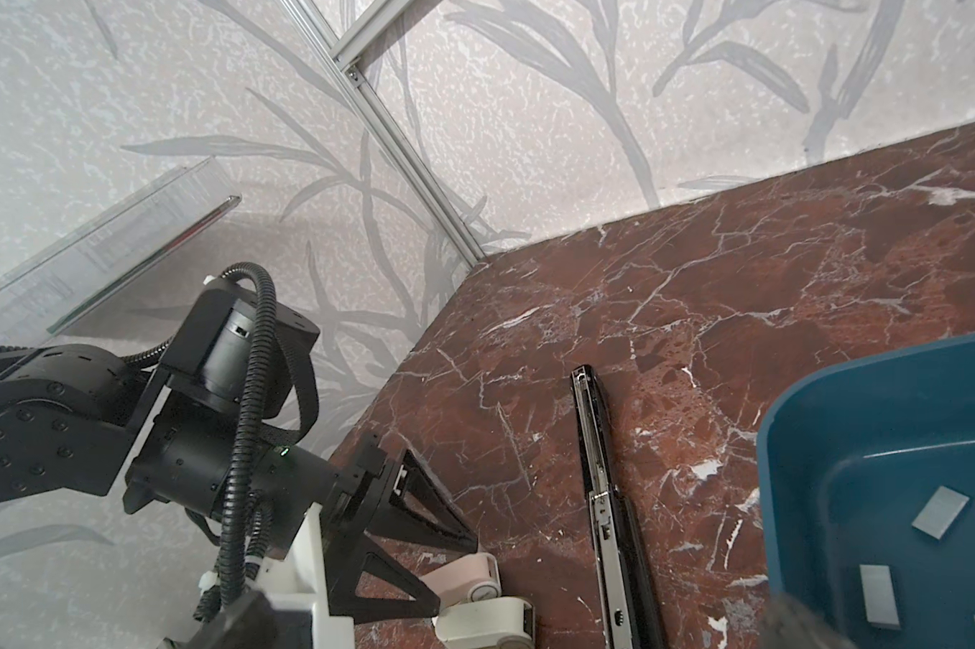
Query: Using the blue tray at (801, 417) as the anchor, which vertical direction in the image is the pink small stapler at (461, 571)? Answer up or down.
Result: Down
Query: To reach the cream small stapler at (486, 630), does the blue tray at (801, 417) need to go left or right, judging by the image?
Result: Left
Query: Toward which side of the frame must the pink small stapler at (461, 571) be moved to get to the blue tray at (801, 417)? Say left or right.
Result: Right
Query: If you start at the blue tray at (801, 417) and move toward the cream small stapler at (486, 630) in the picture, do you go down or up?
Result: Down
